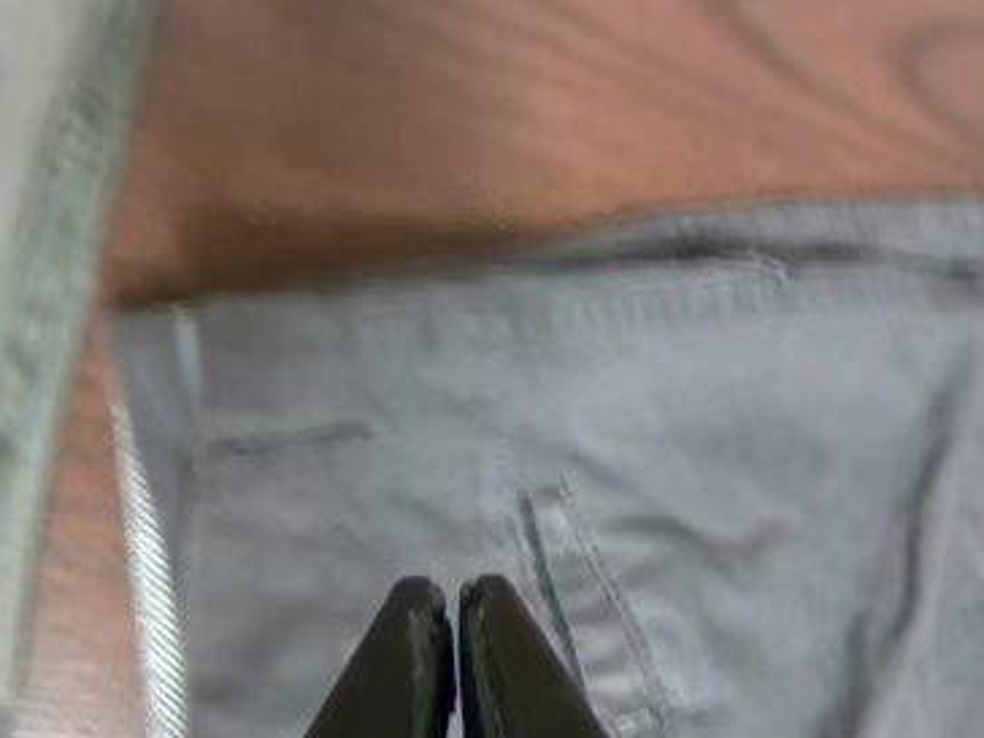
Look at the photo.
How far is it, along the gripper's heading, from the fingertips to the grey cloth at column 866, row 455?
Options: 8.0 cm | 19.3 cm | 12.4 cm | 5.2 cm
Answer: 19.3 cm
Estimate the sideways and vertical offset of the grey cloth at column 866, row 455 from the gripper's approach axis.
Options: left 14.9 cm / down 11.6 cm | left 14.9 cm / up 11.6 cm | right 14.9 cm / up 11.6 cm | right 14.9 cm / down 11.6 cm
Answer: right 14.9 cm / down 11.6 cm
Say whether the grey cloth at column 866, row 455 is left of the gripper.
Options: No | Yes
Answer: No
